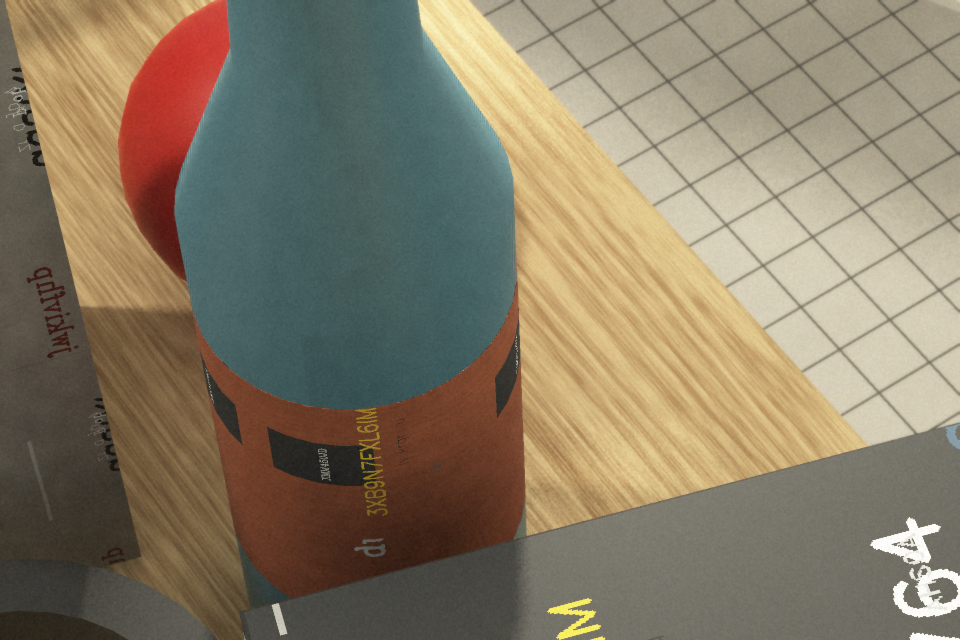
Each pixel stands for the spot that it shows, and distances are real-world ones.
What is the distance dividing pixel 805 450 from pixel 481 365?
0.141m

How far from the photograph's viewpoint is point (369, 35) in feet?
1.534

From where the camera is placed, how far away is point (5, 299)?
1.823 ft

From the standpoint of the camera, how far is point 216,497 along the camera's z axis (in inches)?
25.57

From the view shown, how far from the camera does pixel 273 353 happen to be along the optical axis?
51.4 centimetres

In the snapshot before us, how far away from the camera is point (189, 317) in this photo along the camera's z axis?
2.223 feet

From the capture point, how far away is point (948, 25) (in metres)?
1.858

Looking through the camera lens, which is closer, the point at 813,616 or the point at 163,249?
the point at 813,616

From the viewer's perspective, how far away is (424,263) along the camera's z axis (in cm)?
50.1

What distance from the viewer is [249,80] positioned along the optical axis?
1.577 feet

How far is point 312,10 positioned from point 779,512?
13.7cm

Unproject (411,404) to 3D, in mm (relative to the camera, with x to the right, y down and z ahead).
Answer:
(-12, 15, 526)

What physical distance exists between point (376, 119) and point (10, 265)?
0.323 feet

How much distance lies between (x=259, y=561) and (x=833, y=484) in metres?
0.120

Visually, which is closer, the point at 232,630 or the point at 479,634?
the point at 479,634

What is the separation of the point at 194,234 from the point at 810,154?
4.326ft

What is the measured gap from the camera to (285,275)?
50.0 cm

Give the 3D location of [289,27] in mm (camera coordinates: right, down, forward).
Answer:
(-30, -46, 463)

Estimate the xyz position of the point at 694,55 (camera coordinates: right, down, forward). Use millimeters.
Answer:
(134, -165, 1851)
